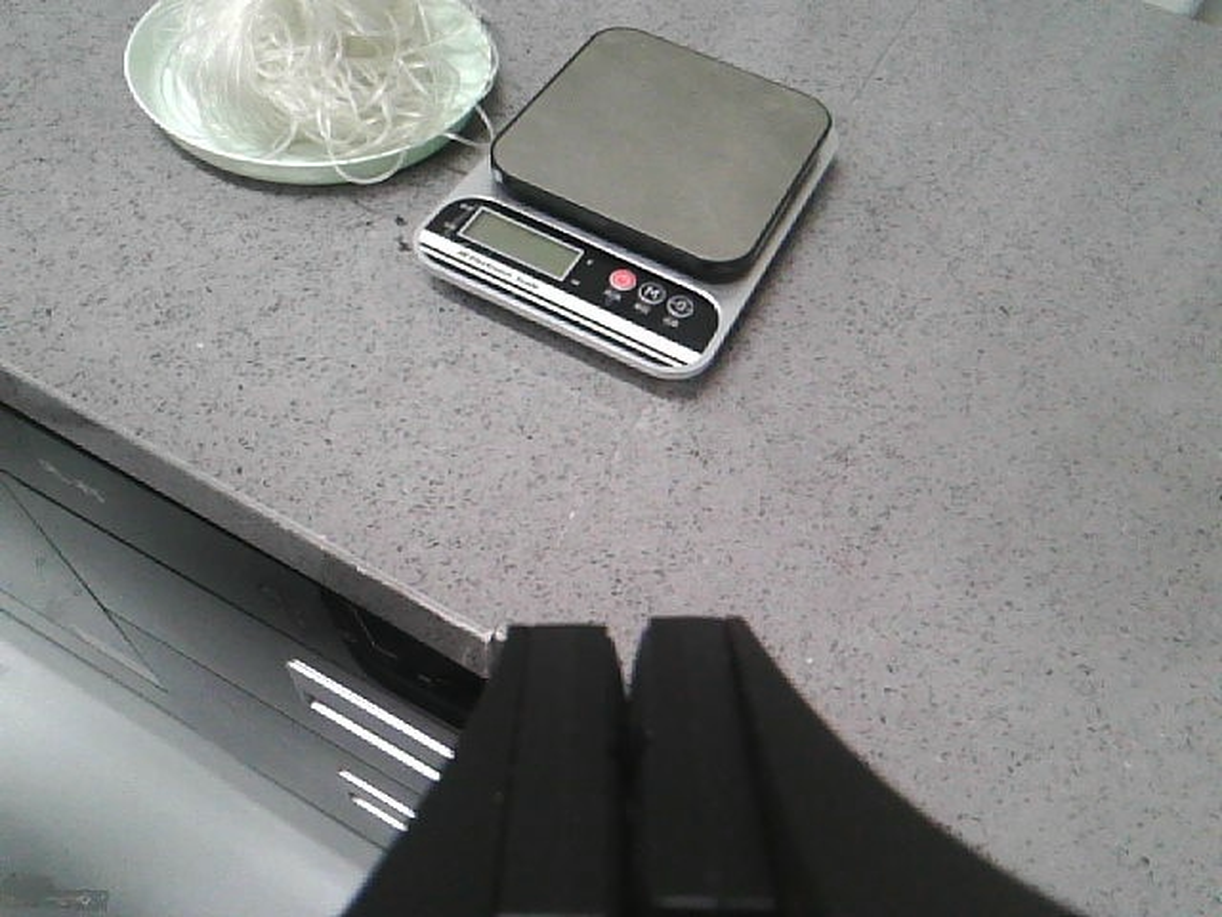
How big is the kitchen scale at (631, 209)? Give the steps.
True size: about 14.3 cm
Edge pixels: (514, 120), (765, 269)
Apparent size = sqrt((765 - 514)^2 + (269 - 120)^2) = 292 px
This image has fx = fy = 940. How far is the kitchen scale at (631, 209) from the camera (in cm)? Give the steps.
Depth = focal length * true size / apparent size = 940 * 14.3 / 292 = 46.0 cm
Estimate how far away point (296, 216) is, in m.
0.458
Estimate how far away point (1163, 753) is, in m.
0.352
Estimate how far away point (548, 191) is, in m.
0.437
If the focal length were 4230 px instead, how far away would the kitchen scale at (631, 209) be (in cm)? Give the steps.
Depth = focal length * true size / apparent size = 4230 * 14.3 / 292 = 207.2 cm
